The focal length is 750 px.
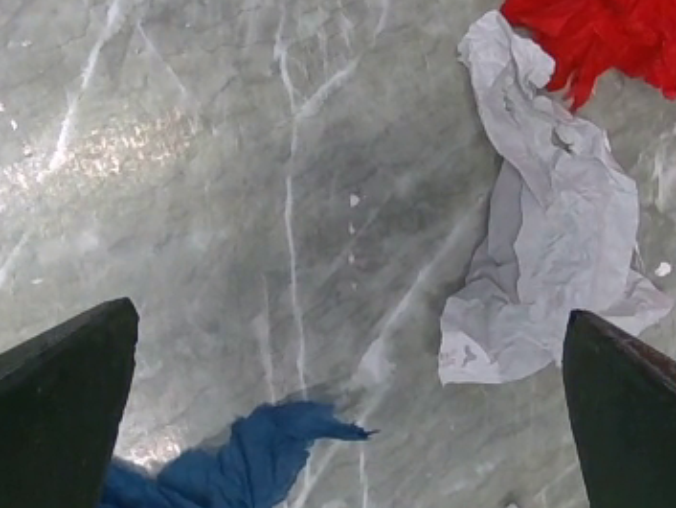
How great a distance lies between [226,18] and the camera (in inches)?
10.10

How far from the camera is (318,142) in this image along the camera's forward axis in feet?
0.872

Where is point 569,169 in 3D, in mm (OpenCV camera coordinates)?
(85, -31, 271)

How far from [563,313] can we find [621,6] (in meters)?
0.110

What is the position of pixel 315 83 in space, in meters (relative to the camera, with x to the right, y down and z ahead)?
(-0.008, -0.060, 0.263)

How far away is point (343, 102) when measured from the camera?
0.871 ft

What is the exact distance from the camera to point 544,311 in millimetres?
270

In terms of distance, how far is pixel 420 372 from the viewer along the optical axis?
11.04 inches

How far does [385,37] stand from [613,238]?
0.111m

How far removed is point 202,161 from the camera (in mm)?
261

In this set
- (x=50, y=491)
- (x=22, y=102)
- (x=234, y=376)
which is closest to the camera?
(x=50, y=491)

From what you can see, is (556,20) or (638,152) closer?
(556,20)

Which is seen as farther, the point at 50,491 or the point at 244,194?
the point at 244,194

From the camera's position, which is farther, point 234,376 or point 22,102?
point 234,376

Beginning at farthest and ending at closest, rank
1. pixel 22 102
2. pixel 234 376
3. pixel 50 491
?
1. pixel 234 376
2. pixel 22 102
3. pixel 50 491

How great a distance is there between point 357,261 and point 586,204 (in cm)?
8.7

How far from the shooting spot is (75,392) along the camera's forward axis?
124mm

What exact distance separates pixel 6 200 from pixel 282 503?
0.143 meters

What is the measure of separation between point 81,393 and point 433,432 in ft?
0.594

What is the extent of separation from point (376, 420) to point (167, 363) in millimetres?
79

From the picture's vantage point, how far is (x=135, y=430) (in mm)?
267

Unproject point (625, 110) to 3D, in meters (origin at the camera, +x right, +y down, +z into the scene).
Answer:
(0.111, -0.055, 0.282)

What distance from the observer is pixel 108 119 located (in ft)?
0.835
